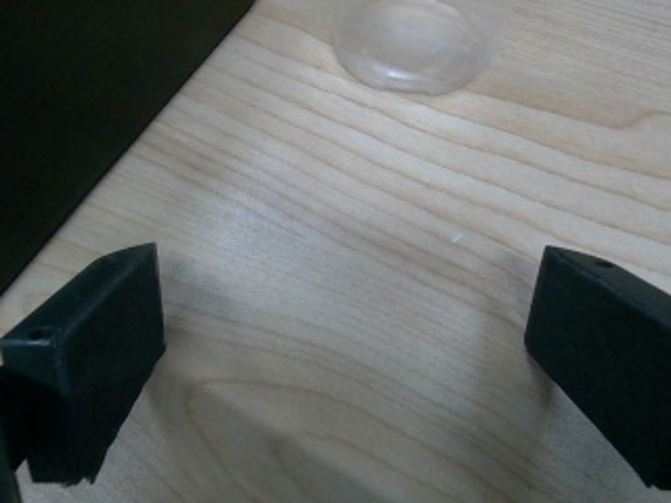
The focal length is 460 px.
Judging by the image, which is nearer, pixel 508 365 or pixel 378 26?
pixel 508 365

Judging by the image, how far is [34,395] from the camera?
0.183ft

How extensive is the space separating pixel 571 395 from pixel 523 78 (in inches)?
3.89

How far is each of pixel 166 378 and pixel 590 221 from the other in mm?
108

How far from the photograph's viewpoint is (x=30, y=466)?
0.059 metres

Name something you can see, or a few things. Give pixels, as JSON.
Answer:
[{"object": "clear glass cup", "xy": [409, 36]}]

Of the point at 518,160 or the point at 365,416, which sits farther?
the point at 518,160

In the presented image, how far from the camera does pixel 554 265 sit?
0.276ft

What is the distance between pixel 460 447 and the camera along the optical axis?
3.66 inches

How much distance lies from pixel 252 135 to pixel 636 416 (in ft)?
0.343

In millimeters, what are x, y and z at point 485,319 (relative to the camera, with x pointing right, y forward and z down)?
(34, 106, 15)

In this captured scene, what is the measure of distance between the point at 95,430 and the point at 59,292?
0.82 inches

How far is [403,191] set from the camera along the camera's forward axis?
0.120 metres

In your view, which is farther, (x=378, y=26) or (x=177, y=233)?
(x=378, y=26)

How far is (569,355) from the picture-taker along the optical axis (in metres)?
0.081

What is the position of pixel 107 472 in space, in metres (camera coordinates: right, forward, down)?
(-0.045, 0.086, 0.043)

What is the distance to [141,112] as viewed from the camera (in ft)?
0.391

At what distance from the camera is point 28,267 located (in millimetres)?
104
